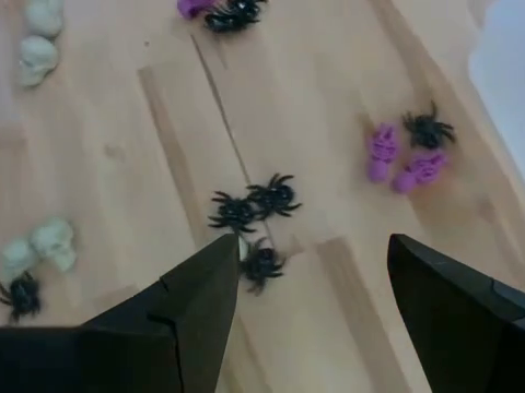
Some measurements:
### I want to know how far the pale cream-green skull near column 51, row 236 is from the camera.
21.1 cm

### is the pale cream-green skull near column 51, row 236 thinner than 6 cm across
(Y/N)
Y

